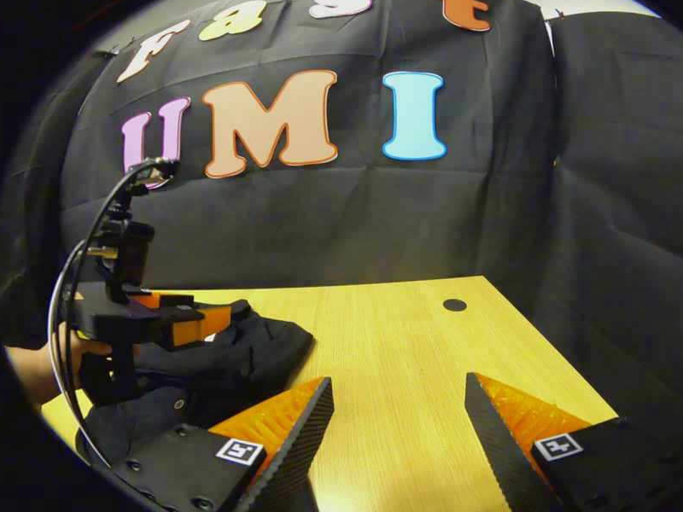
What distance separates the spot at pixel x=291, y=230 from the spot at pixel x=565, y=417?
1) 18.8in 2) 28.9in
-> 2
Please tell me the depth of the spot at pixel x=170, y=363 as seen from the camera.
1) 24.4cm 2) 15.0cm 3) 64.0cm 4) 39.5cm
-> 4
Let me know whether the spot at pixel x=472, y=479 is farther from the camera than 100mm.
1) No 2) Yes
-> 2
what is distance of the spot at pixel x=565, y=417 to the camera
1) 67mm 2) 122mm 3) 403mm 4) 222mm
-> 1
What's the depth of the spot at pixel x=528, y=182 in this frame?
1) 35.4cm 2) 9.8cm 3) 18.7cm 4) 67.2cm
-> 4
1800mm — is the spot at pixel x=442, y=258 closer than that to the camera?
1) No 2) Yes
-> 2
